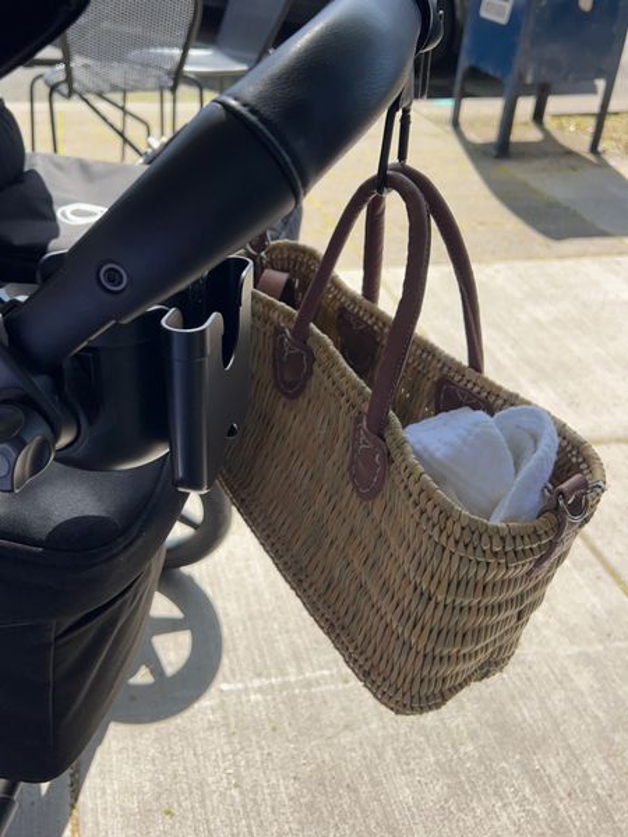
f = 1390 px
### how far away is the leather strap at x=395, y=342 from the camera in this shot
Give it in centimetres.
93.4 centimeters

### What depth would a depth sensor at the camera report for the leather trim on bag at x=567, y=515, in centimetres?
92.3 centimeters

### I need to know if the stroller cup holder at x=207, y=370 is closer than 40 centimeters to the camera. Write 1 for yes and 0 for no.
0

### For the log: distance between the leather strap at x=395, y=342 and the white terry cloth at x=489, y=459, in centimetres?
10.4 centimeters

